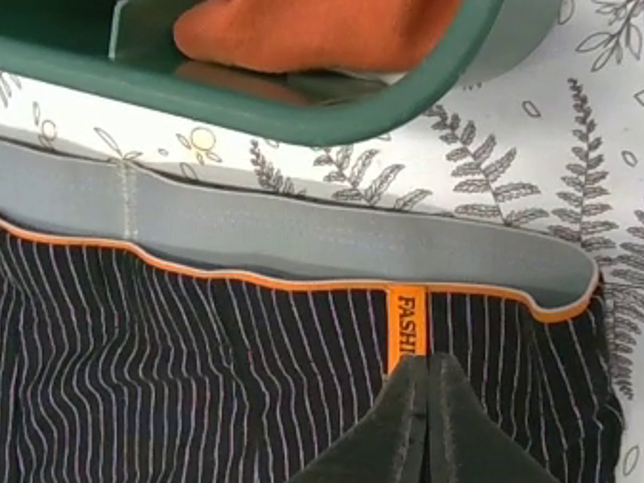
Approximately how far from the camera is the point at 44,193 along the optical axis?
0.809 ft

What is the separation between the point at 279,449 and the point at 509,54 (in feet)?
0.436

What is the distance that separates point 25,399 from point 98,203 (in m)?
0.076

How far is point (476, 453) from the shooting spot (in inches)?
3.56

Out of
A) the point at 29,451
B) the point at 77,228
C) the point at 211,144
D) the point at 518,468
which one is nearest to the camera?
the point at 518,468

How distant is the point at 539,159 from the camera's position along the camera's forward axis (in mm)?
176

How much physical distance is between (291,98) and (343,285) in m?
0.091

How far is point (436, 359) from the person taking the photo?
0.138 meters

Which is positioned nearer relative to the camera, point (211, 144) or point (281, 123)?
point (281, 123)

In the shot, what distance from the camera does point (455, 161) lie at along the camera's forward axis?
18.6 cm

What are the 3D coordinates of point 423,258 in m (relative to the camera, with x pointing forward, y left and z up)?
(0.194, -0.026, -0.004)

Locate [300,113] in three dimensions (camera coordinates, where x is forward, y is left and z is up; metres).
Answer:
(0.108, 0.003, 0.018)

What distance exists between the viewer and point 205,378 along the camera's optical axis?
0.228 metres

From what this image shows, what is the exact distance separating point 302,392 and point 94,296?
74 millimetres

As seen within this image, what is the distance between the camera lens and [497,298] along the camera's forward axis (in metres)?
0.179

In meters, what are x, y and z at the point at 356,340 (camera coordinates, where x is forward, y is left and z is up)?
(0.201, -0.010, -0.027)

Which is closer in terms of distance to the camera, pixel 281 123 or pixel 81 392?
pixel 281 123

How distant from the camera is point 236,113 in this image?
11.3 centimetres

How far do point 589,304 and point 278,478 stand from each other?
10.8 cm

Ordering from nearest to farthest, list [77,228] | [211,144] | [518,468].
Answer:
[518,468], [211,144], [77,228]

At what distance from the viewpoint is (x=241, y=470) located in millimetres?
229

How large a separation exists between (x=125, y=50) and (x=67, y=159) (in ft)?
0.405
